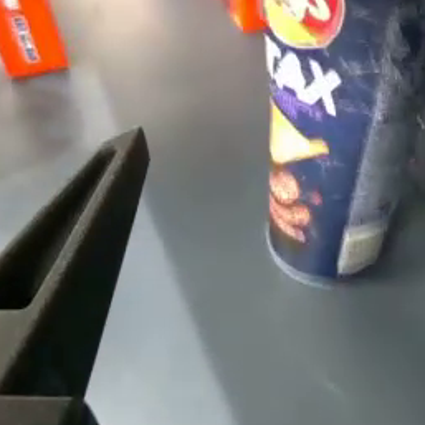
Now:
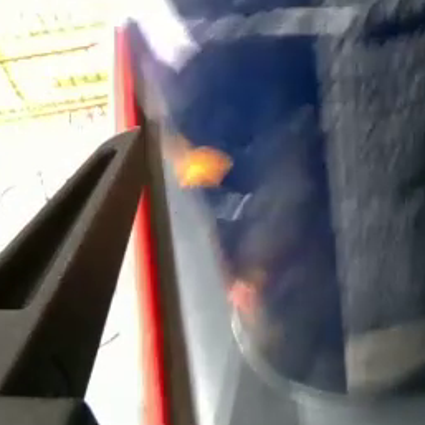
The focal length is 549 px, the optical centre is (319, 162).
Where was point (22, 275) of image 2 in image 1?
on the gripper
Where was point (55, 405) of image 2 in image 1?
on the gripper
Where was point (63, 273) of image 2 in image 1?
on the gripper
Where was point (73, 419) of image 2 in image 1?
on the gripper
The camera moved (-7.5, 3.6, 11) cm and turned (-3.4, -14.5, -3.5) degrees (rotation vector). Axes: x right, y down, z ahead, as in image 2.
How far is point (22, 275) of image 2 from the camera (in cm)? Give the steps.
Match in image 1: it moves with the camera, so can't triangulate
Depth ~ 8.4 cm
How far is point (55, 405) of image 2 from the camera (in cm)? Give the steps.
Match in image 1: it moves with the camera, so can't triangulate
Depth ~ 6.2 cm
